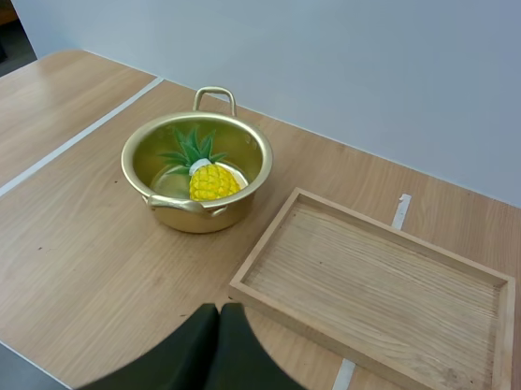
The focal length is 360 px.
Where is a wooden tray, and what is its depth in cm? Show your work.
Location: (412, 310)
Edges: (265, 232), (511, 360)
Span in the image = √((511 − 265)² + (360 − 232)²) = 277 px
Actual span ≈ 26.0 cm
Depth = focal length × actual span / span in the image = 360 × 26.0 / 277 = 33.8 cm
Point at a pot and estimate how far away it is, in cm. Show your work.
Location: (248, 161)
Edges: (164, 116), (241, 218)
Span in the image = √((241 − 164)² + (218 − 116)²) = 128 px
Actual span ≈ 15.9 cm
Depth = focal length × actual span / span in the image = 360 × 15.9 / 128 = 44.7 cm
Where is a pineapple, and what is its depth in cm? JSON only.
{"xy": [213, 181], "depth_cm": 39.3}
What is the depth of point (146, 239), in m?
0.408
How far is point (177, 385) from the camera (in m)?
0.065
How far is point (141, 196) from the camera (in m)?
0.449
